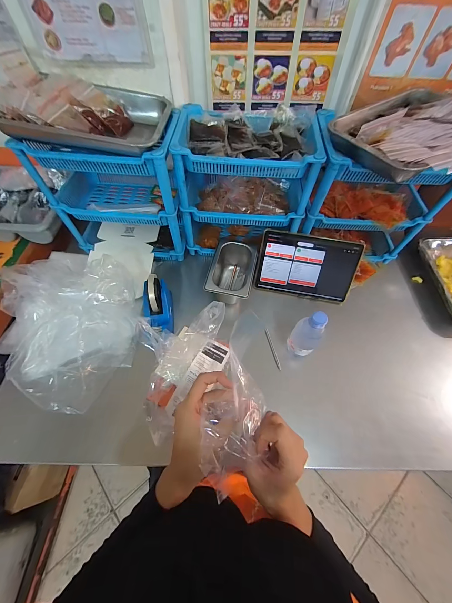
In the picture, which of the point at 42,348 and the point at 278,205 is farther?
the point at 278,205

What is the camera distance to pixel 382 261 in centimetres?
72.2

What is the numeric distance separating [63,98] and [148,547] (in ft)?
2.510

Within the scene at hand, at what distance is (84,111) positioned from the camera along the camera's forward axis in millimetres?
498

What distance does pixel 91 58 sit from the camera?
0.480 metres

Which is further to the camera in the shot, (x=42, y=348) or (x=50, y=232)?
(x=50, y=232)

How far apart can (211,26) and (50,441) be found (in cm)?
103.3

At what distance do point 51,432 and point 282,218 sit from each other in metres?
0.811

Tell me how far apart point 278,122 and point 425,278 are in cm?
60.6

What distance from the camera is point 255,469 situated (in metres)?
0.277

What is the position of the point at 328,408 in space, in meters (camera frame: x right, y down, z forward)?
(0.242, 0.249, 0.560)

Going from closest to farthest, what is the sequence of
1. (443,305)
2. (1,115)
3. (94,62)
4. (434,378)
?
(1,115) → (94,62) → (434,378) → (443,305)

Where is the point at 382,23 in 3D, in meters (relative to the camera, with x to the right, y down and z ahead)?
(0.316, -0.560, 0.474)

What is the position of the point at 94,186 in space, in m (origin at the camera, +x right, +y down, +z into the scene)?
(-0.382, -0.337, 0.696)

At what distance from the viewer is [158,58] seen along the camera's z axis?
47.5 centimetres

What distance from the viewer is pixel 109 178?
701 mm

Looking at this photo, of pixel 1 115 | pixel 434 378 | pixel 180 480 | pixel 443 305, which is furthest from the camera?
pixel 443 305

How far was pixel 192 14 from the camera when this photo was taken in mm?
478

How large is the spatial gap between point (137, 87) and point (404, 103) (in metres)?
0.608

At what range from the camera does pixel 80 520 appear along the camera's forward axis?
41.19 inches

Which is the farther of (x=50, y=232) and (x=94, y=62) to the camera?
(x=50, y=232)

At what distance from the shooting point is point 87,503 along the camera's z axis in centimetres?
107.7

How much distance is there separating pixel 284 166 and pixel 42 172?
29.91 inches
